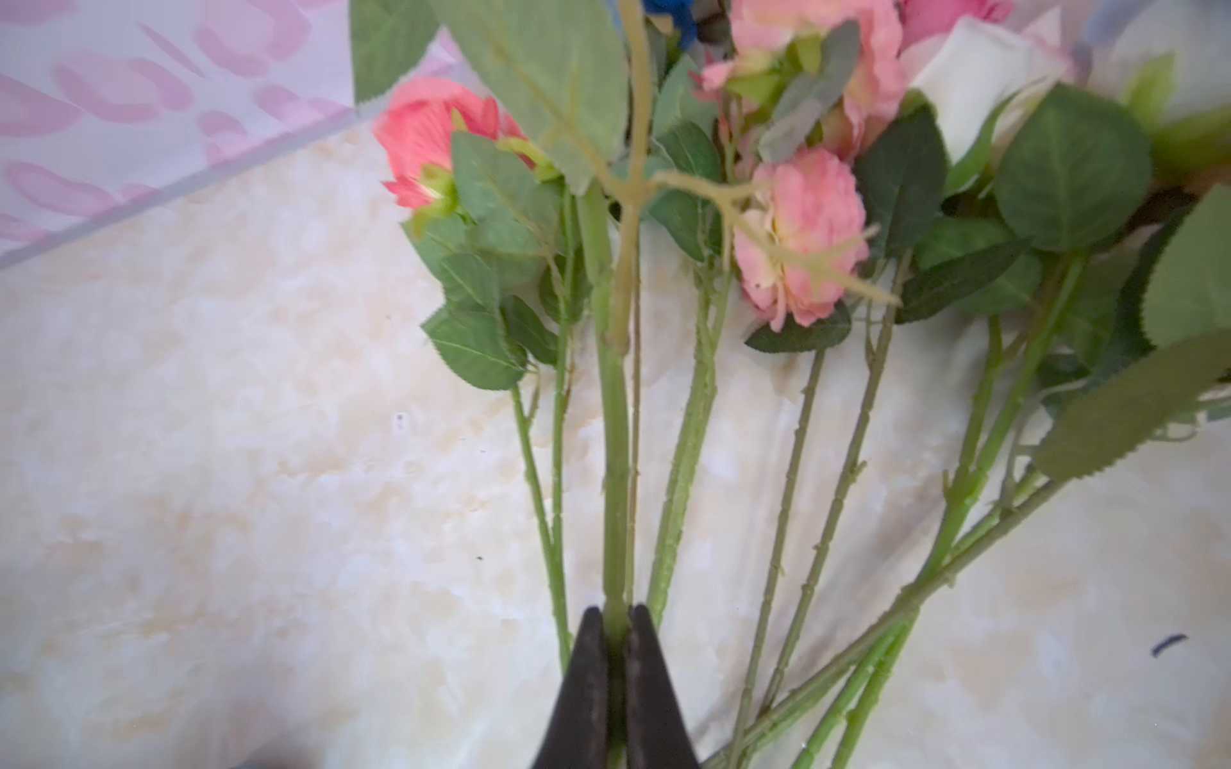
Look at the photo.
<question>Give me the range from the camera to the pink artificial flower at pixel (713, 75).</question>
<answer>7.2 in.</answer>
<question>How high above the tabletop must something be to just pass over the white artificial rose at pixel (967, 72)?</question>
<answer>2.8 in.</answer>
